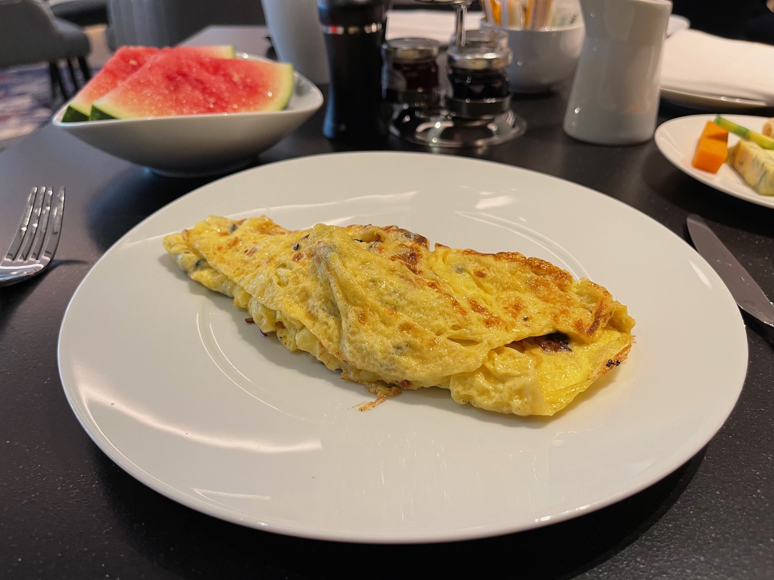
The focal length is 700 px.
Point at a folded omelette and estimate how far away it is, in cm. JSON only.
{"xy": [415, 309], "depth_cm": 29.0}
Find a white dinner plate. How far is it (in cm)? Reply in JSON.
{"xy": [421, 440], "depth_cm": 25.4}
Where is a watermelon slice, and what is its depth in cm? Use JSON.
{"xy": [197, 87], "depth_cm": 45.4}
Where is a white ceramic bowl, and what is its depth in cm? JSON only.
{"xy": [198, 136], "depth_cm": 40.2}
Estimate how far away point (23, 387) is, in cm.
29.0
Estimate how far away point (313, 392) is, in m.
0.275
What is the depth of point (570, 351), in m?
0.283
